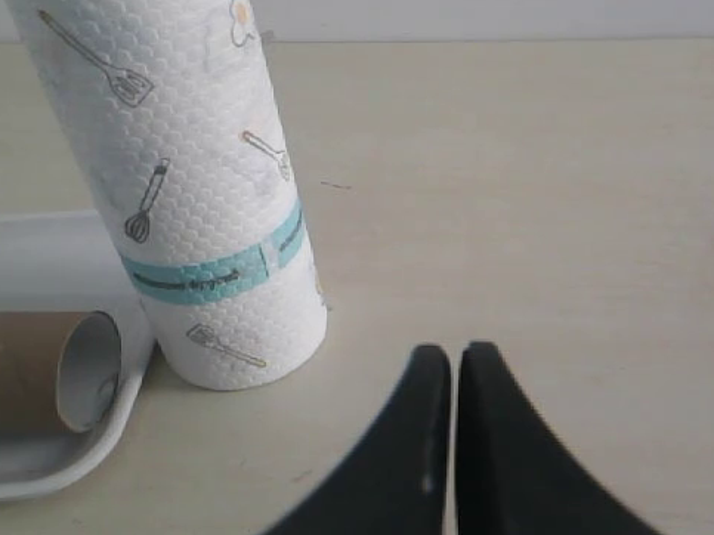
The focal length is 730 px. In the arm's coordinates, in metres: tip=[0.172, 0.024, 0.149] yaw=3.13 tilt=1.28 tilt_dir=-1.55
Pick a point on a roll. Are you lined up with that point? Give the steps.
Roll: pixel (169, 127)
Where the gripper would land if it went straight down: below the image
Gap right in the image ≈ -0.107 m
Gap up in the image ≈ 0.149 m
Image right, in the arm's axes = (cos(yaw), sin(yaw)) = (cos(3.13), sin(3.13)) = (-1.000, 0.012)
Image up, in the arm's axes = (-sin(yaw), cos(yaw)) = (-0.012, -1.000)
Move = gap right · image right + gap up · image up = -0.107 · (-1.000, 0.012) + 0.149 · (-0.012, -1.000) = (0.105, -0.150) m
New position = tip + move = (0.172, 0.024) + (0.105, -0.150) = (0.277, -0.126) m
Distance to move = √(0.105² + (-0.150)²) = 0.183 m
Lined up (within 0.02 m)? 0.183 ≥ 0.02, so no
